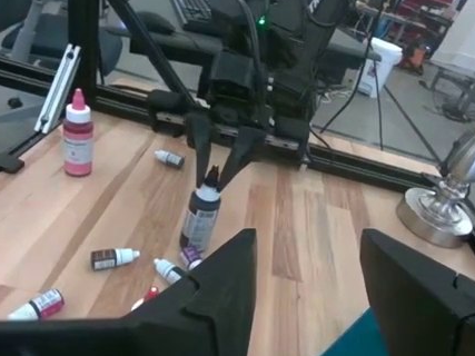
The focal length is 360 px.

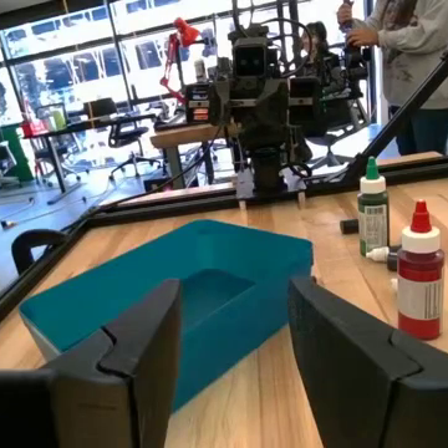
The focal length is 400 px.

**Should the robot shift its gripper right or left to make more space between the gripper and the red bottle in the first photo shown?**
Right

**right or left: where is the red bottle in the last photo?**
Right

